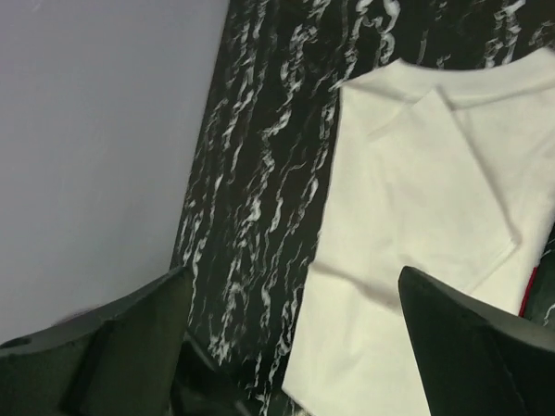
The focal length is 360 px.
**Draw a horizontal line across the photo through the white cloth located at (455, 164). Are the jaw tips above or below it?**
Below

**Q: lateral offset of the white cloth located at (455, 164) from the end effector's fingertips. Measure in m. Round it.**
Right 0.16 meters

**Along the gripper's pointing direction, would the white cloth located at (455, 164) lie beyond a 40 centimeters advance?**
No

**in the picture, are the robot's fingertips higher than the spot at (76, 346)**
Yes

